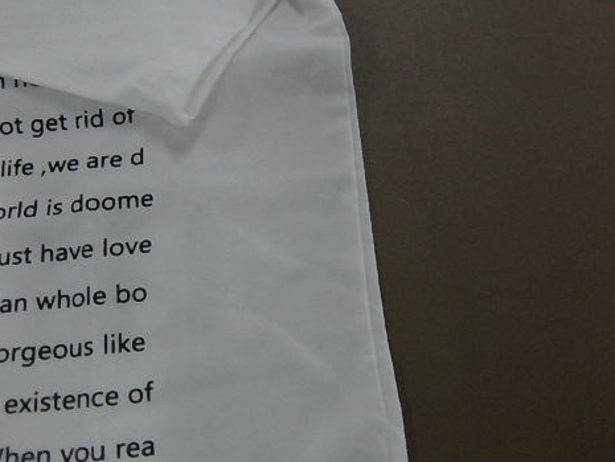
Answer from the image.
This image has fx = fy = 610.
Taking depth into account, the surface at (253, 201) and the surface at (257, 234) are 1.6 cm apart.
The range from the camera to the surface at (257, 234) is 28.3 cm.
The depth at the surface at (148, 58) is 30.6 cm.
